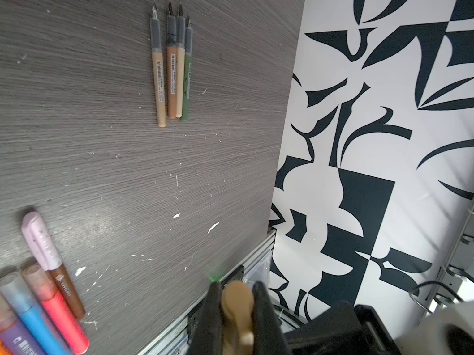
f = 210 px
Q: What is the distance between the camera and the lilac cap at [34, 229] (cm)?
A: 18
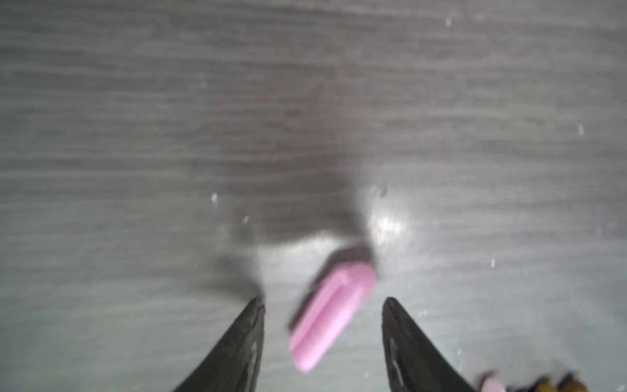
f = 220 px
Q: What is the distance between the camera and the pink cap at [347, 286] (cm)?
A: 9
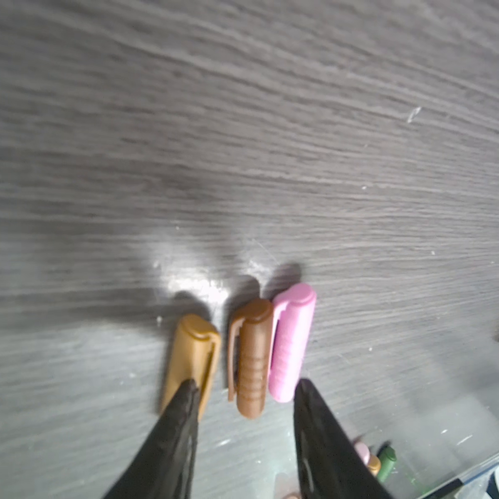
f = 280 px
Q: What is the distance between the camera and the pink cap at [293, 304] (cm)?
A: 11
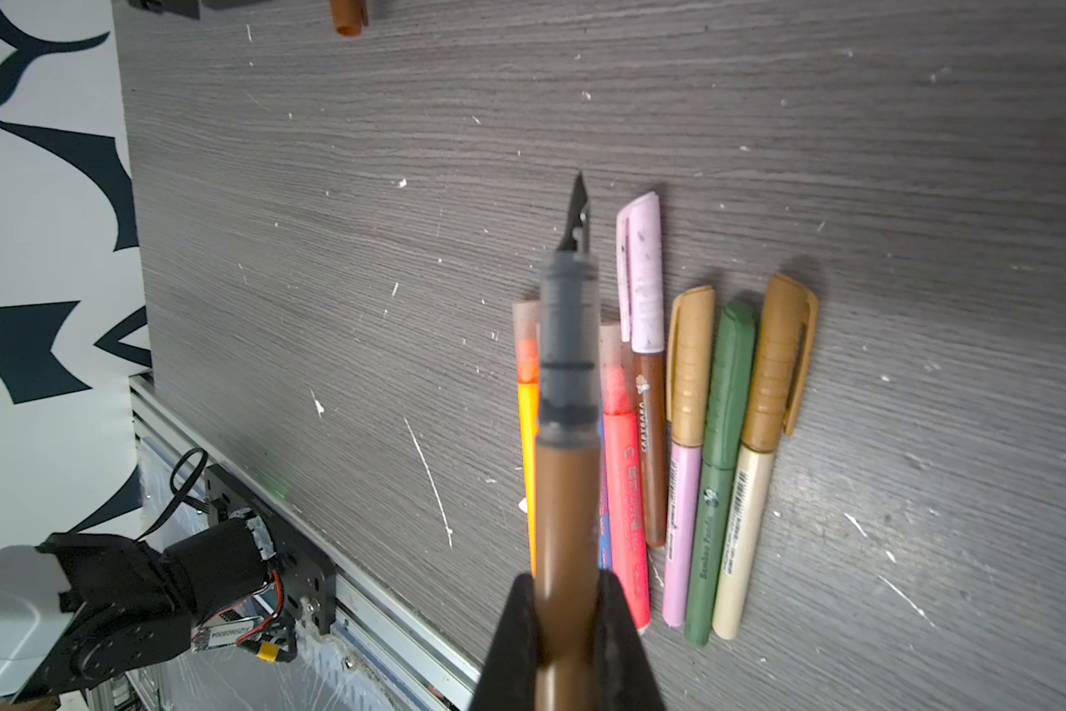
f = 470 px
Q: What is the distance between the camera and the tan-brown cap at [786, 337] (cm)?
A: 16
